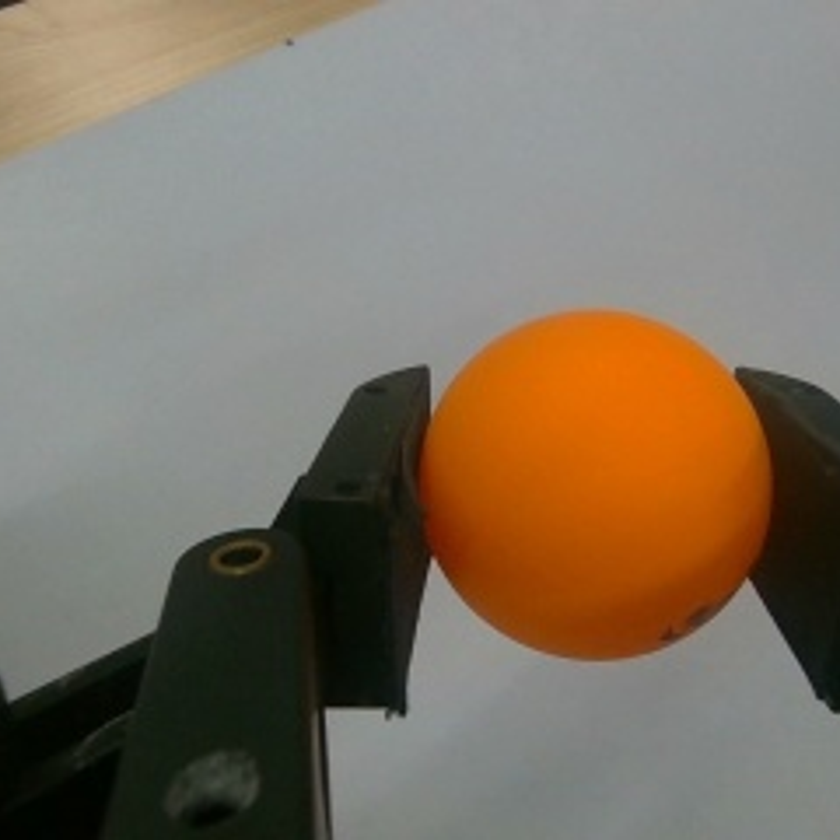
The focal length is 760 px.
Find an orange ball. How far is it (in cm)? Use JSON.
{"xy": [593, 453], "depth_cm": 8.2}
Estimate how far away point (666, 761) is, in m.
0.200
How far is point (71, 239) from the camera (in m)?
0.252
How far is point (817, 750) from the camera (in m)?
0.206
